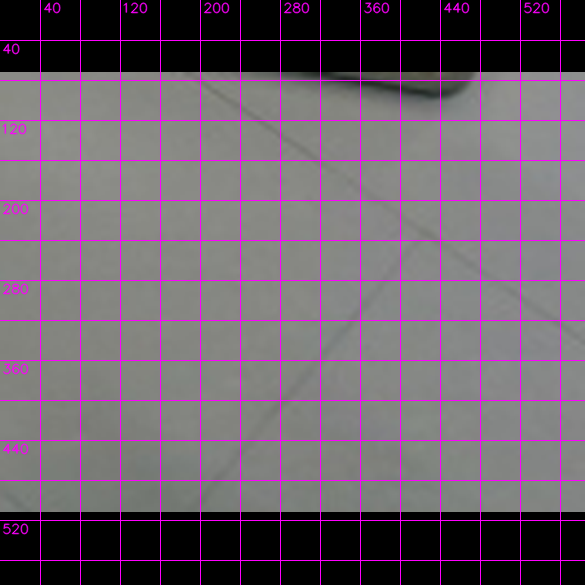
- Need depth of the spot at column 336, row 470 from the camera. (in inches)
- Somewhere near 7.2 in.
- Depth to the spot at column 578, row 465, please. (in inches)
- Maybe 7.4 in.
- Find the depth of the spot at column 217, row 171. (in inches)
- Close to 8.0 in.
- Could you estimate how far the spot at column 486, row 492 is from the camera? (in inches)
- Roughly 7.3 in from the viewpoint.
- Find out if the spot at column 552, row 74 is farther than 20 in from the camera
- no
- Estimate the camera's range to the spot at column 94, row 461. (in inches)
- The spot at column 94, row 461 sits about 7.0 in away.
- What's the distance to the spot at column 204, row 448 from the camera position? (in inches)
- The spot at column 204, row 448 sits about 7.1 in away.
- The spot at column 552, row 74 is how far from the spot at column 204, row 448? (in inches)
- About 4.4 in apart.
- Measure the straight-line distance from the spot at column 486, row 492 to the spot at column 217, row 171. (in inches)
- Around 3.1 in, point to point.
